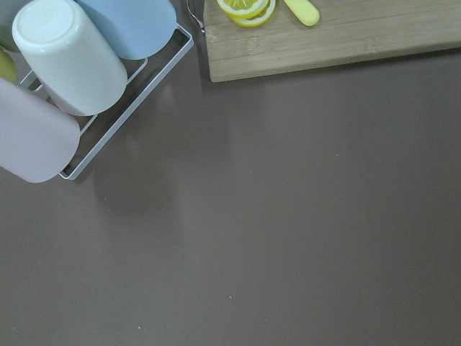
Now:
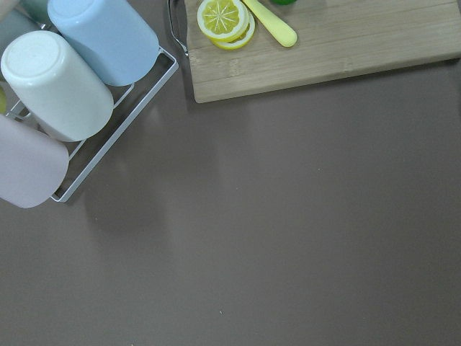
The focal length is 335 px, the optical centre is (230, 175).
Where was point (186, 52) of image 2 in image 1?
[202, 29]
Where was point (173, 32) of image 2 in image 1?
[190, 8]
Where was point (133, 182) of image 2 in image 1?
[144, 162]
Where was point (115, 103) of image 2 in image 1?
[128, 79]
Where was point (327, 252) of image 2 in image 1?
[341, 241]
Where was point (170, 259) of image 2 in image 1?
[179, 241]
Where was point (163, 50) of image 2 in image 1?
[178, 26]
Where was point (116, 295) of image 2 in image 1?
[123, 276]
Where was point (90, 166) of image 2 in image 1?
[100, 143]
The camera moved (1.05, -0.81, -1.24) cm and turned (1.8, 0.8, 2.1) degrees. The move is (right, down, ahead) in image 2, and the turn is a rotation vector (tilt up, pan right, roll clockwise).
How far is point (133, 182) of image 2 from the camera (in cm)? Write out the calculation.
In image 1: (144, 162)
Lens distortion: small
Corrected for the turn = (144, 162) rotated by (-1.8, -0.8, -2.1) degrees = (139, 176)
Parallax in x = 139 - 133 = 6 px, too small to triangulate
Estimated depth ~ 41.3 cm
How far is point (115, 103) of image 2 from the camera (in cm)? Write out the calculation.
In image 1: (128, 79)
Lens distortion: small
Corrected for the turn = (128, 79) rotated by (-1.8, -0.8, -2.1) degrees = (120, 94)
Parallax in y = 94 - 103 = -9 px, too small to triangulate
Estimated depth ~ 42.5 cm
